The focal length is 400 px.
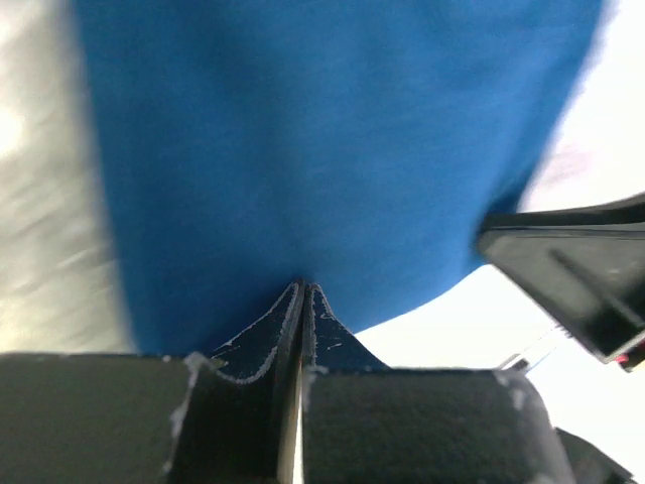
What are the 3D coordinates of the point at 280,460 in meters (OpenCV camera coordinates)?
(-0.007, 0.039, 0.072)

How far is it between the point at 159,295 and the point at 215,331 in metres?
0.03

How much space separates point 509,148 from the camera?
0.599ft

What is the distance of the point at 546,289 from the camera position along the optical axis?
19.3cm

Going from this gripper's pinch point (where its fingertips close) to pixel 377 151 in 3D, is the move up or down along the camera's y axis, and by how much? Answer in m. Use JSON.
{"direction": "up", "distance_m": 0.051}

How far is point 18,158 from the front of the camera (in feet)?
0.28

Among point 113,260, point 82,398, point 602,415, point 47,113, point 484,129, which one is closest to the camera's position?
point 82,398

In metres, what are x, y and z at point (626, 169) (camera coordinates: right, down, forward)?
(0.297, -0.073, 0.379)

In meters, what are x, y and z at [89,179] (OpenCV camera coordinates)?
(-0.057, -0.016, 0.095)

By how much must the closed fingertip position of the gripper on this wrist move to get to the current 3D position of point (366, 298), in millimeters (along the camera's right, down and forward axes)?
(26, 7, 27)

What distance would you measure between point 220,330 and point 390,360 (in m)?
0.15

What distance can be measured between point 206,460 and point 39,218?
0.269 ft

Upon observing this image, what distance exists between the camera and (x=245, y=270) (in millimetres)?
132

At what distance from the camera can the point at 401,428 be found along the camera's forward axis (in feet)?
0.10

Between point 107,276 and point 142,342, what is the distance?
27mm

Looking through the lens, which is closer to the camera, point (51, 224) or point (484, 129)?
point (51, 224)

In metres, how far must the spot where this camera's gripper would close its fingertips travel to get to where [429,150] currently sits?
0.07

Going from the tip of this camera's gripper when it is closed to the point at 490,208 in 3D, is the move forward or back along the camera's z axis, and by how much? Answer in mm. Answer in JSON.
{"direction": "forward", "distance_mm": 49}

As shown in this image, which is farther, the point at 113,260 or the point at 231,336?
the point at 231,336

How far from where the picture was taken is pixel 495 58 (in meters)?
0.15

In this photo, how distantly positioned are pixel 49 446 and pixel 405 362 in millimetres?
270

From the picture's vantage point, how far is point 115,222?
0.10m

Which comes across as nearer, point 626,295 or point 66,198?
point 66,198

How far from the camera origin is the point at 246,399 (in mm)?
46

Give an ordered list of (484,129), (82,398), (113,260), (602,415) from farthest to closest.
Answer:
(602,415)
(484,129)
(113,260)
(82,398)

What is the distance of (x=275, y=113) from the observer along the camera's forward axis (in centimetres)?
11.2

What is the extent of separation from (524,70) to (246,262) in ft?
0.46
